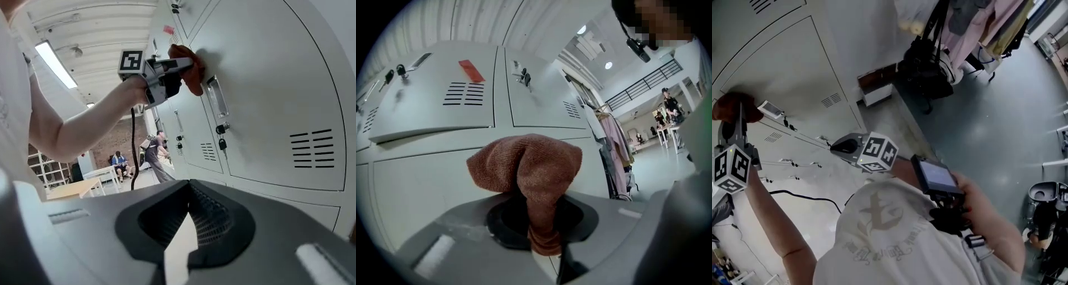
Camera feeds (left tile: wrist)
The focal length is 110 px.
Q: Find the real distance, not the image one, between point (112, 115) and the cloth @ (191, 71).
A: Close to 23.3 cm.
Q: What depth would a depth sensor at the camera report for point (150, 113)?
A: Its depth is about 384.3 cm.
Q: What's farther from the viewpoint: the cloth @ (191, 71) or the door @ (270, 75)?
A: Looks like the cloth.
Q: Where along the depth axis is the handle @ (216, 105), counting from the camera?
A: The handle @ (216, 105) sits about 27.1 cm away.
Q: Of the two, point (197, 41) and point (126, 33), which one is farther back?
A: That's point (126, 33).
